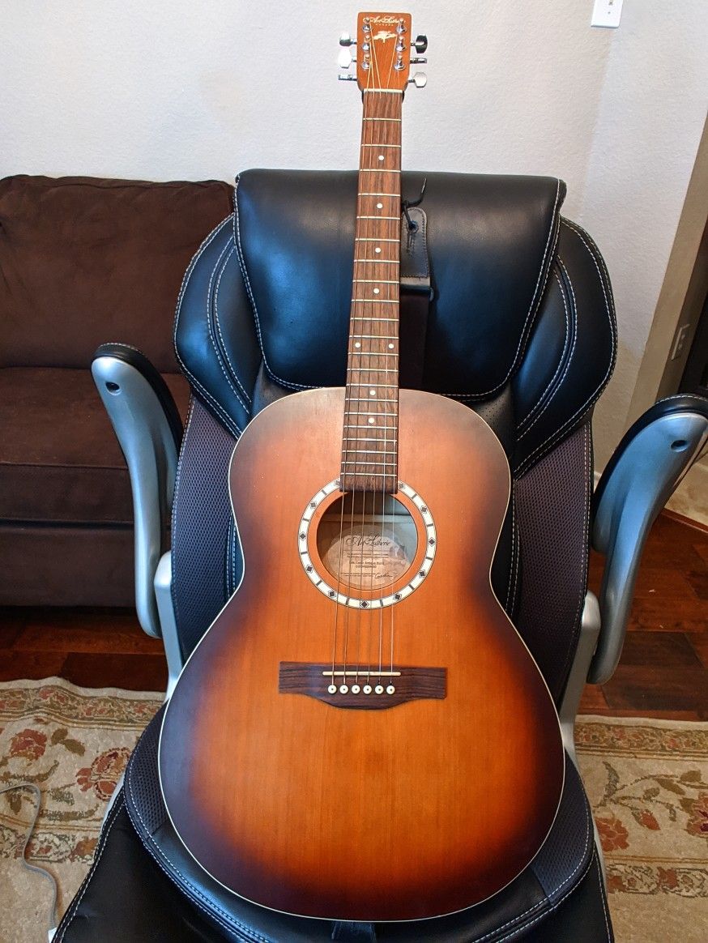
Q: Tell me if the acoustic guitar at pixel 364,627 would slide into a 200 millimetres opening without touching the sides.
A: No
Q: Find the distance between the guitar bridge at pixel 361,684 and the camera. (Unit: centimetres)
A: Depth: 87.7 centimetres.
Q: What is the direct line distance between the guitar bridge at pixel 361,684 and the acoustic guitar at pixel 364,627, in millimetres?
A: It's about 63 millimetres.
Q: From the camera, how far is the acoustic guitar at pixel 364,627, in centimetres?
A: Looks like 90.9 centimetres.
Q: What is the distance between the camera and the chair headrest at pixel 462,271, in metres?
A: 1.017 metres or so.
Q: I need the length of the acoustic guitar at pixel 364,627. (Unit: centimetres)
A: 97.6 centimetres or so.
